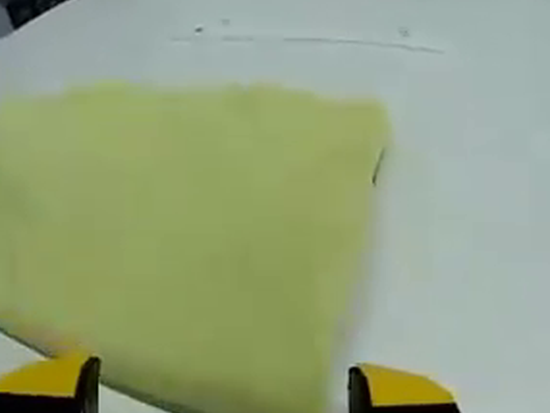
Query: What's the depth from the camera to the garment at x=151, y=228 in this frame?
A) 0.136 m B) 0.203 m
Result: B)
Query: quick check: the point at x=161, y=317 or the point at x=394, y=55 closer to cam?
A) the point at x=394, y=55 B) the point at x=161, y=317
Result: B)
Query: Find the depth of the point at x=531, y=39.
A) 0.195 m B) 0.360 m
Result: B)
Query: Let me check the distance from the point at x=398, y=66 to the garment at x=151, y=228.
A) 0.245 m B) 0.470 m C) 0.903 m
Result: A)
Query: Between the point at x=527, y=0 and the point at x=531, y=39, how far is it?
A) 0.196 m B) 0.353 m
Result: A)
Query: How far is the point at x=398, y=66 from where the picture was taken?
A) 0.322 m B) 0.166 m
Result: A)
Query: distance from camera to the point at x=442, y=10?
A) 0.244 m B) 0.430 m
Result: B)
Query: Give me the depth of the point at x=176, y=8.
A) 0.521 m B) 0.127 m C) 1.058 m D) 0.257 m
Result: A)
